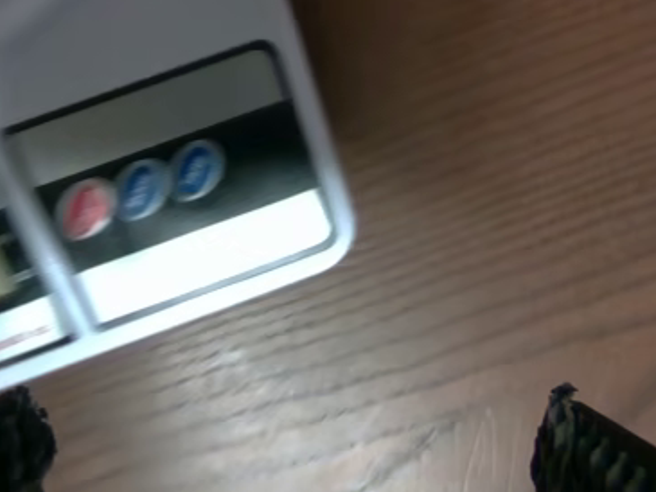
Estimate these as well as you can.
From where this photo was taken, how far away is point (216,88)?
around 13.7 cm

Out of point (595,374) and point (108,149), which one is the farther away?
point (595,374)

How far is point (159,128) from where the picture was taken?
around 13.7 cm

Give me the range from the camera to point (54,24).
around 12.6 cm

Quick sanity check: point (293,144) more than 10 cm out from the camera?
yes

